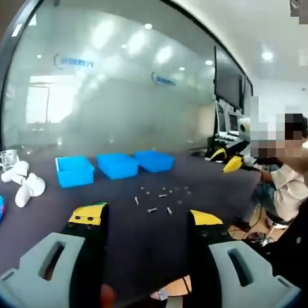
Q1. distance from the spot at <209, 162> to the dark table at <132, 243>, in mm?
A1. 677 mm.

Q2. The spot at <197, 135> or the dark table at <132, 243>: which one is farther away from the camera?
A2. The spot at <197, 135>.

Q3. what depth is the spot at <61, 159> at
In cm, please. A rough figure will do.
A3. 43 cm.

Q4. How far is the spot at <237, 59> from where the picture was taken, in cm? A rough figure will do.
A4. 174 cm.

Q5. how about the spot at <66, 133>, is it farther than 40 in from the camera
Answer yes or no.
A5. No.

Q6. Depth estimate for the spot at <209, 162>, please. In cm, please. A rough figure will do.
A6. 75 cm.

